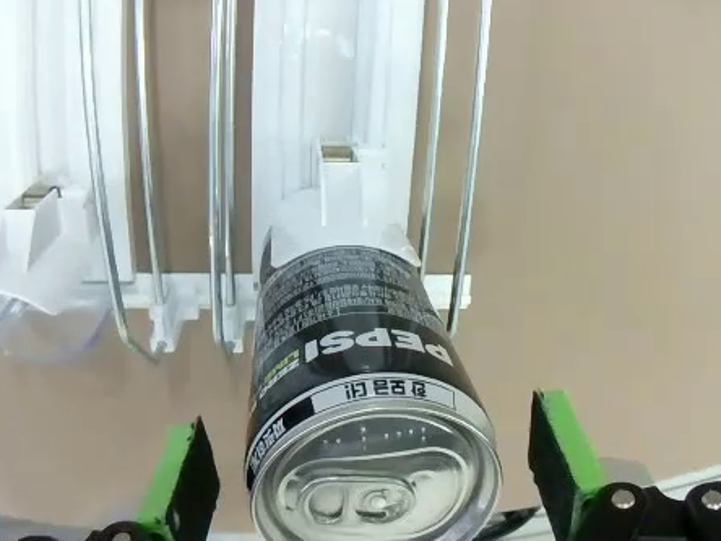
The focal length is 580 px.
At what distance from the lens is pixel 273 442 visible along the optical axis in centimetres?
11.6

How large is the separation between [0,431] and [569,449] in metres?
0.293

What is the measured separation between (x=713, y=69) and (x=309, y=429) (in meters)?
0.259

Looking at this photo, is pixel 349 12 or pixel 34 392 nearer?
pixel 349 12

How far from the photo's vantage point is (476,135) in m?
0.242

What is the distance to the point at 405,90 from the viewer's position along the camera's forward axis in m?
0.226

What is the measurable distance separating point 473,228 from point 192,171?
0.409 feet

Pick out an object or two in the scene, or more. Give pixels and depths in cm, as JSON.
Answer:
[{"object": "dispenser rails", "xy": [343, 31], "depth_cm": 21.4}, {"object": "can", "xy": [367, 405], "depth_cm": 11.4}]

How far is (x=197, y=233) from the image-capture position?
241 millimetres

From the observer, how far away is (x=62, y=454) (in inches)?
11.17

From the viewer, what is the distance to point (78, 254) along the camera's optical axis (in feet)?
0.709

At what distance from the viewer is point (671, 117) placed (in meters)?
0.249

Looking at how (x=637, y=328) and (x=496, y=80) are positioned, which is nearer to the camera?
(x=496, y=80)

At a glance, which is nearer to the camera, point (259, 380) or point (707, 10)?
point (259, 380)

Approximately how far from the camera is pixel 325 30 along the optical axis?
0.697ft

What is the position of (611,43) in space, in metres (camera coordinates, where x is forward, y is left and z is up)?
(0.231, -0.112, 0.100)

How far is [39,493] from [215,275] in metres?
0.187

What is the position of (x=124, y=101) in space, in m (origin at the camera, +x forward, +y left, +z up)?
(0.215, 0.094, 0.067)
